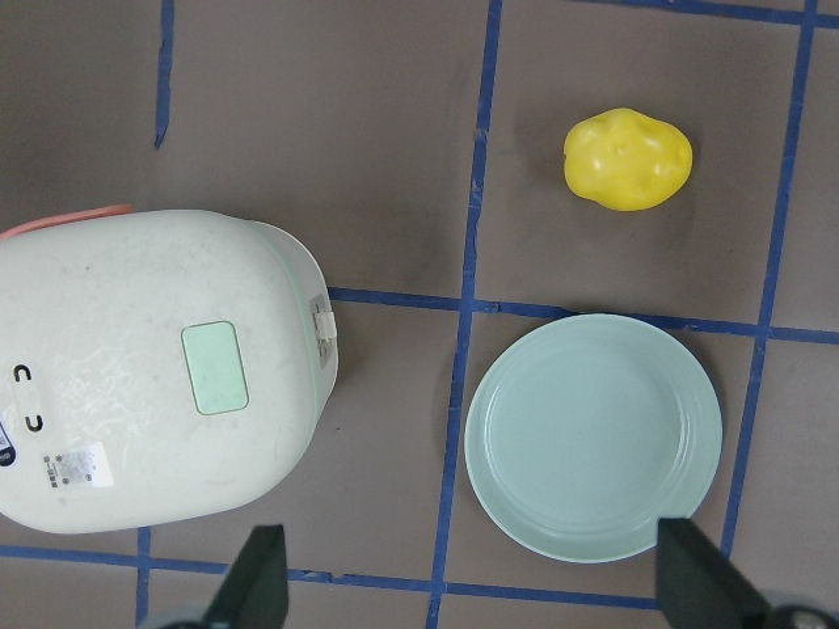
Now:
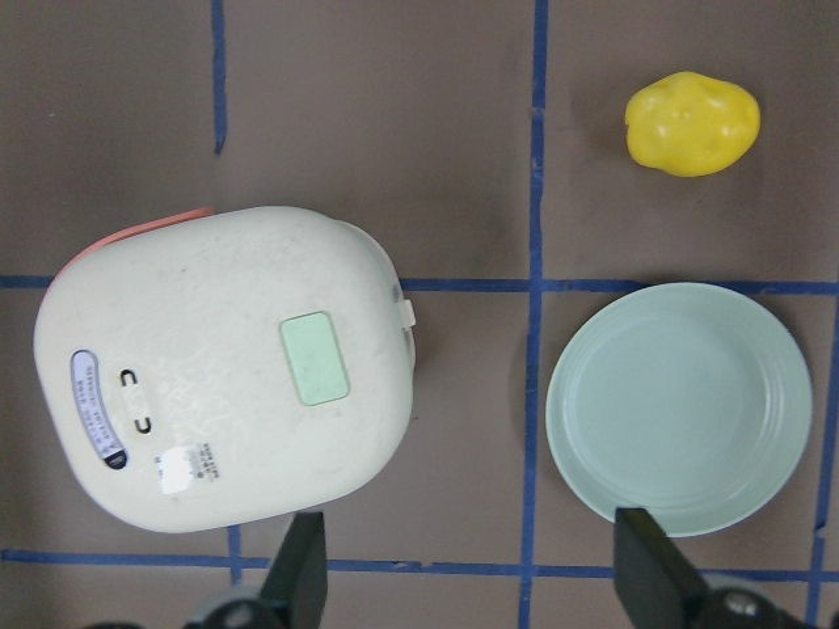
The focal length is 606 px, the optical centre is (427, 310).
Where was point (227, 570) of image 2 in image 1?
[134, 569]
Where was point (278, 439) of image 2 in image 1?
[172, 446]
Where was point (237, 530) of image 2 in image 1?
[148, 530]
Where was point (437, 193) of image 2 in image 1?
[375, 205]
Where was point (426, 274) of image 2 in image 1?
[358, 285]
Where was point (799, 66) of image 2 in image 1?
[735, 113]
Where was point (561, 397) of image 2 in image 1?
[482, 418]
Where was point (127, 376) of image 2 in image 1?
[21, 372]
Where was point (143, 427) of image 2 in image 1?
[34, 425]
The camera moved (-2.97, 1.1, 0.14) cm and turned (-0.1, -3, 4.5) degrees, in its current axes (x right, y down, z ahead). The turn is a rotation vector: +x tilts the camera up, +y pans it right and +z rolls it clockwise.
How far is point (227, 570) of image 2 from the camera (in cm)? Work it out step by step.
Same point in image 1: (134, 569)
Lens distortion: small
Without the rotation = (134, 569) rotated by (0.1, 3, -4.5) degrees = (193, 582)
Parallax in x = 193 - 227 = -34 px
Pixels from centre = 193 - 427 = -234 px
Depth = (focal length * move right - pixels from centre * move ahead) / parallax = (606 * (-2.97) - (-234) * 0.14) / (-34) = (-1799.82 - (-32.76)) / (-34) = -1767.06 / (-34) = 52.0 cm
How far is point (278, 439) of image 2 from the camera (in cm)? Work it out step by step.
Same point in image 1: (172, 446)
Lens distortion: small
Without the rotation = (172, 446) rotated by (0.1, 3, -4.5) degrees = (220, 460)
Parallax in x = 220 - 278 = -58 px
Pixels from centre = 220 - 427 = -207 px
Depth = (focal length * move right - pixels from centre * move ahead) / parallax = (606 * (-2.97) - (-207) * 0.14) / (-58) = (-1799.82 - (-28.98)) / (-58) = -1770.84 / (-58) = 30.5 cm
